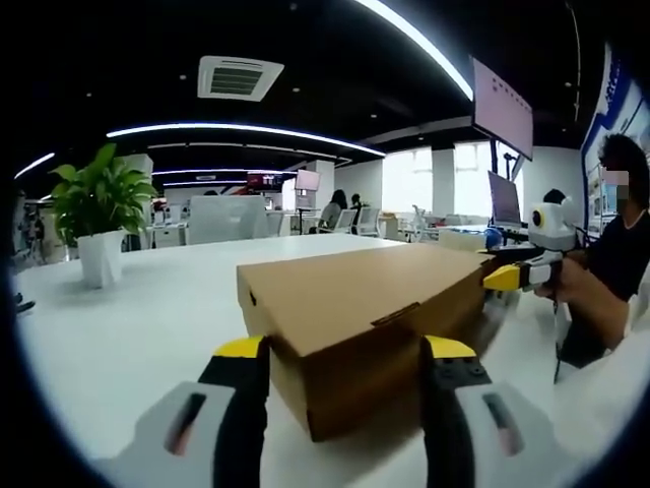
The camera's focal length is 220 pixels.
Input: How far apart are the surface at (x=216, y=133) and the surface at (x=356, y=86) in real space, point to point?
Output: 319.3 cm
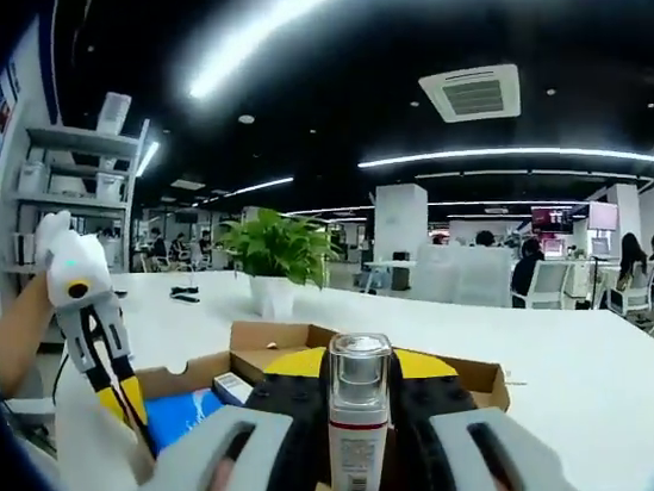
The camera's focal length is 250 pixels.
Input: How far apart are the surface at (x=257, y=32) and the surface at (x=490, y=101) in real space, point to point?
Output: 232.6 cm
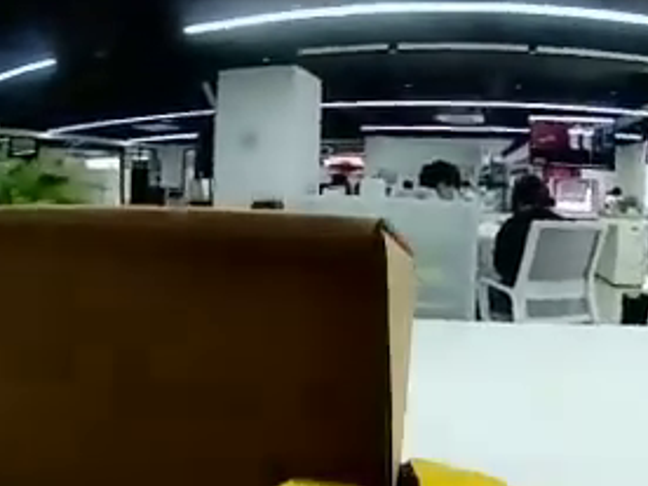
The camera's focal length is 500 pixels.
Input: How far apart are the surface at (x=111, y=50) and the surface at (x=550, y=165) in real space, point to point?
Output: 416.8 cm
